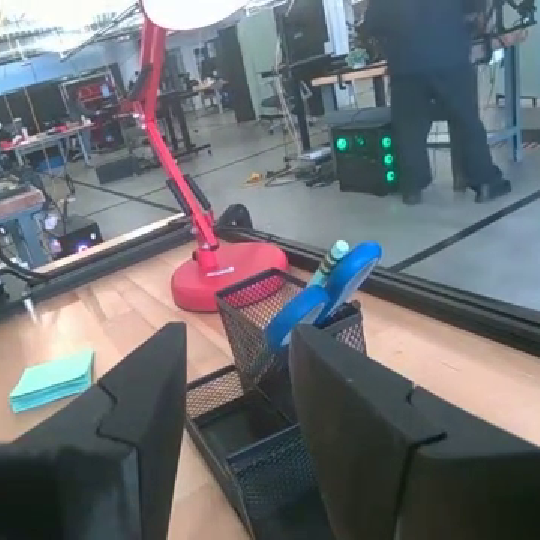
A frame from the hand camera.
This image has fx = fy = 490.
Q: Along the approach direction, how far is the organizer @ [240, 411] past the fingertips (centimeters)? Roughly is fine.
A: Approximately 22 centimeters.
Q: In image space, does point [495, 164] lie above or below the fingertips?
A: Above.
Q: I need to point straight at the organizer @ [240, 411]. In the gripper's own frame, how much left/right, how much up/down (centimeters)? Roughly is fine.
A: Right 2 centimeters / down 18 centimeters.
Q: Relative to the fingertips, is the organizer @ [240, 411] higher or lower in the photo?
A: Lower.
